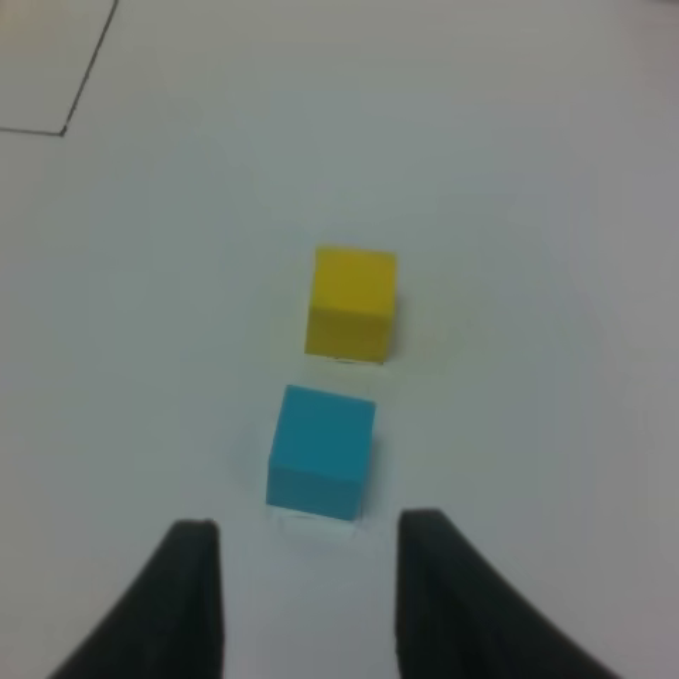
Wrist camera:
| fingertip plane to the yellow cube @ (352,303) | 287 mm |
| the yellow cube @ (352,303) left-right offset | right 45 mm |
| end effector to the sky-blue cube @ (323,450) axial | 220 mm |
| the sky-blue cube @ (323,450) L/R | right |
